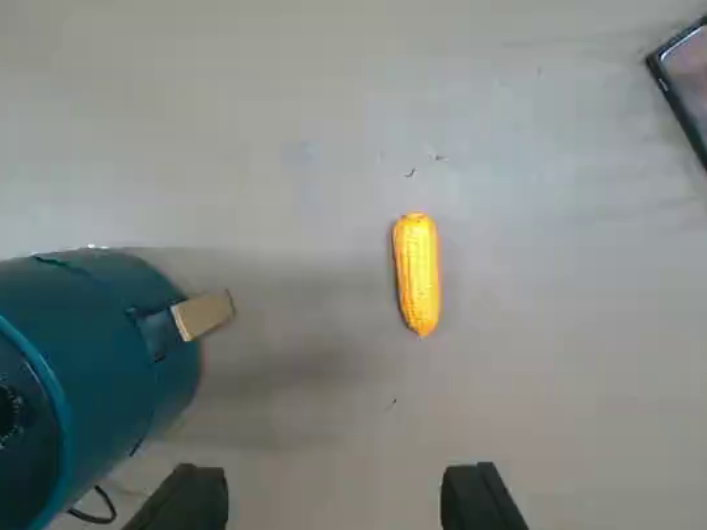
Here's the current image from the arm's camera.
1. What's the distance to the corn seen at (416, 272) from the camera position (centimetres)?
About 54.1 centimetres
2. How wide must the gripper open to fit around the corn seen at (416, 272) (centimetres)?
About 4.9 centimetres
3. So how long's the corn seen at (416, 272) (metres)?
About 0.133 metres
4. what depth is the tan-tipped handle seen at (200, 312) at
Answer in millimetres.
About 504 millimetres
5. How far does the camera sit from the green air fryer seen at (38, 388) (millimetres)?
About 355 millimetres
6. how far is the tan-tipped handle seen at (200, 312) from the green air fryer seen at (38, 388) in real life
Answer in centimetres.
About 17.1 centimetres
